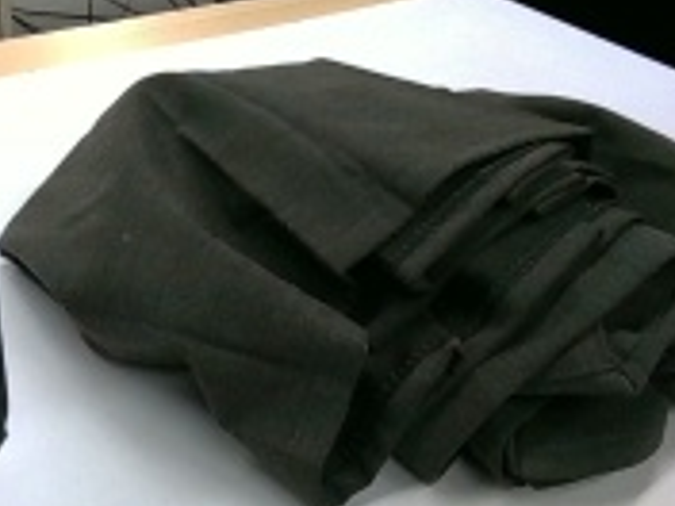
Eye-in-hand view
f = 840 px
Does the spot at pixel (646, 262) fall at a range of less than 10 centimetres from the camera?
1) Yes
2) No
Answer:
2) No
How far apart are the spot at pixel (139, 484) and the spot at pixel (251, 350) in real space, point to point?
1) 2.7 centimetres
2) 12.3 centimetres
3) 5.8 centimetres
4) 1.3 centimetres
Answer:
3) 5.8 centimetres
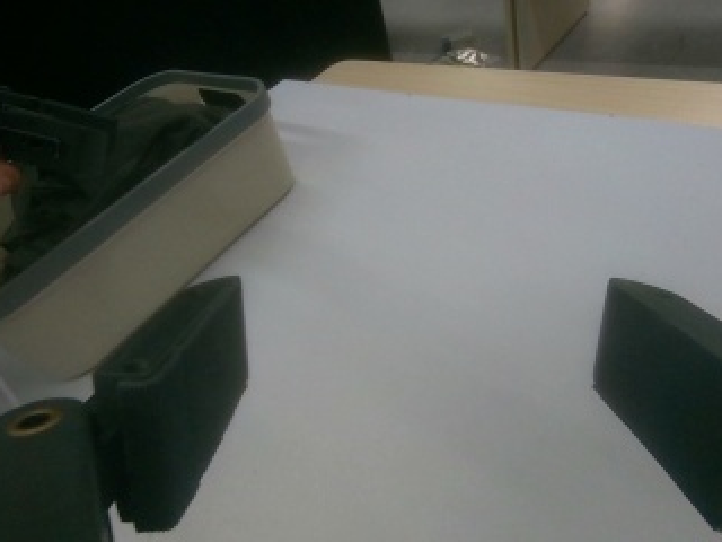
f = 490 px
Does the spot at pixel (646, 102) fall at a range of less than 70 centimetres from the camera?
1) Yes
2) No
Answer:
1) Yes
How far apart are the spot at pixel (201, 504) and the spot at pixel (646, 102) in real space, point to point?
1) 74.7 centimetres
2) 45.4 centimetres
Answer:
2) 45.4 centimetres
